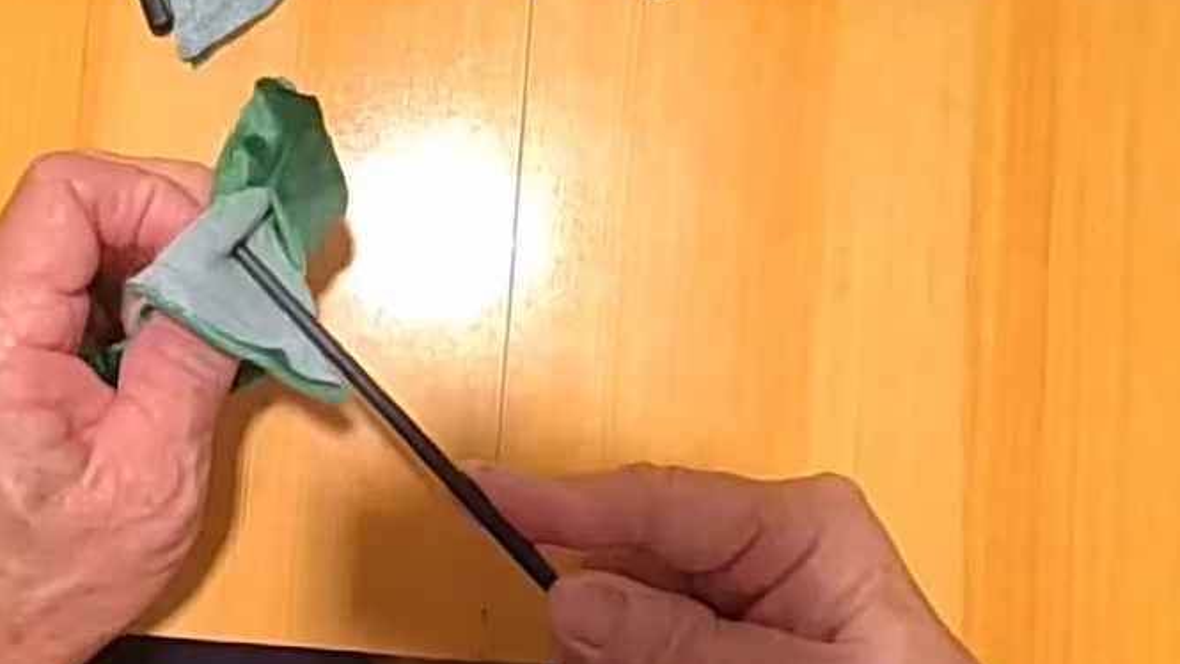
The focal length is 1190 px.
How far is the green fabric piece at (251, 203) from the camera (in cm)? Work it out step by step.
Edges: (278, 77), (278, 380)
Physical span ≈ 7.0 cm
Span in the image = 380 - 77 = 303 px
Depth = focal length · physical span / span in the image = 1190 · 7.0 / 303 = 27.5 cm
